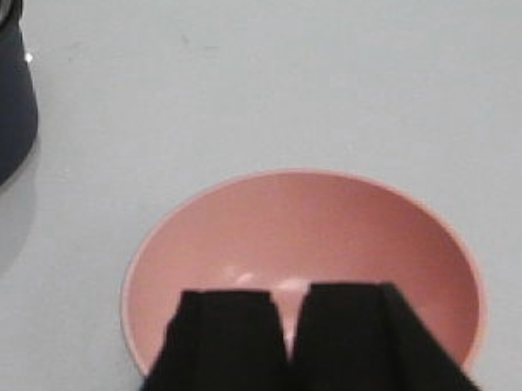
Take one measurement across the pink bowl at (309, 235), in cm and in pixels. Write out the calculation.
Physical size ≈ 13.4 cm
Edges: (127, 273), (474, 266)
Size in pixels = √((474 - 127)² + (273 - 266)²) = 347 px
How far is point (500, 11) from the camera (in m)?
0.595
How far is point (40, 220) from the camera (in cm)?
43.2
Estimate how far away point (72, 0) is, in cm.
61.9
